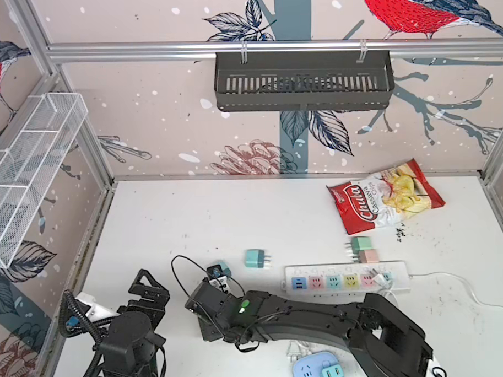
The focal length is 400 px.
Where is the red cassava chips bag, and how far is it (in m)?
(380, 199), 1.115 m
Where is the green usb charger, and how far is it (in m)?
(358, 243), 1.047 m
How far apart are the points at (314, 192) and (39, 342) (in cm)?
80.2
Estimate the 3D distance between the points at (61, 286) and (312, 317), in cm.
76.1
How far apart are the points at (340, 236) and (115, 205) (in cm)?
66.3
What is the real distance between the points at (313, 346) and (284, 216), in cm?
56.4
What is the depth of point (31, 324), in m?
0.918
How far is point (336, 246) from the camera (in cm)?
107.4
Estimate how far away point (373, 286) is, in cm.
95.4
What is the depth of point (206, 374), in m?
0.860
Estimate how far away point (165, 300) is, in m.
0.699
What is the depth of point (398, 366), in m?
0.544
